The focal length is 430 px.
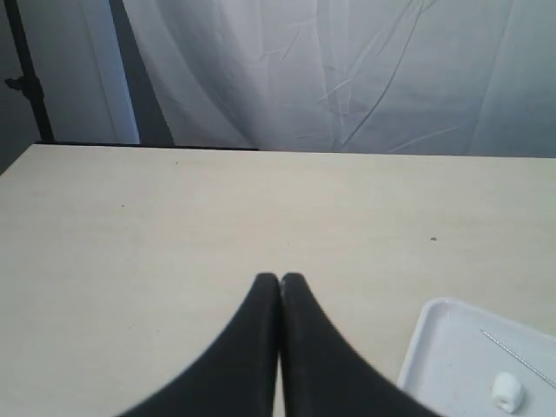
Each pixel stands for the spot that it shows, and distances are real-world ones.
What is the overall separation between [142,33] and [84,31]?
196 mm

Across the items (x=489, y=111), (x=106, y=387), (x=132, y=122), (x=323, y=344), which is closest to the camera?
(x=323, y=344)

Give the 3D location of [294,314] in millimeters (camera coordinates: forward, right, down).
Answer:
(92, 4, 27)

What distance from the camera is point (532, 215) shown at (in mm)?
572

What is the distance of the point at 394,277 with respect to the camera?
1.588 feet

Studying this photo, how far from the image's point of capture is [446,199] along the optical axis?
1.974 feet

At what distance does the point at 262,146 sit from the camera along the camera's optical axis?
35.75 inches

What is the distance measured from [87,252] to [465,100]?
664 mm

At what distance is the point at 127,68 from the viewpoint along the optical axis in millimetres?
1003

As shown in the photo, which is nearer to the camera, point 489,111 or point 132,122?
point 489,111

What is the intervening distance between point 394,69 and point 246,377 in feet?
2.47

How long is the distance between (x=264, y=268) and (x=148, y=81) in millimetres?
658

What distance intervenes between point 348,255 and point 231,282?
143 millimetres

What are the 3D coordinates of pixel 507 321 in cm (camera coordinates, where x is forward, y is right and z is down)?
(42.8, 22.9, 13.1)

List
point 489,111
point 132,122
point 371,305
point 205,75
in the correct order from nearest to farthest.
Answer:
point 371,305 → point 489,111 → point 205,75 → point 132,122

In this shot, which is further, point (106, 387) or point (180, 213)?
point (180, 213)

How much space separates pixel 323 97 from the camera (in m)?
0.80

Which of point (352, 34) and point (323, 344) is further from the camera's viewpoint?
point (352, 34)

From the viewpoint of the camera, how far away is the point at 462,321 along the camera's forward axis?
17.08 inches

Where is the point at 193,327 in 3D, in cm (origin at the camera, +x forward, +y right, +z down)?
(43.1, -8.3, 13.9)

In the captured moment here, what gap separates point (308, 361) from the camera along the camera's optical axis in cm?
7.4

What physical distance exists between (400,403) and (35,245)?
1.835 feet

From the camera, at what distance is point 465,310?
439mm
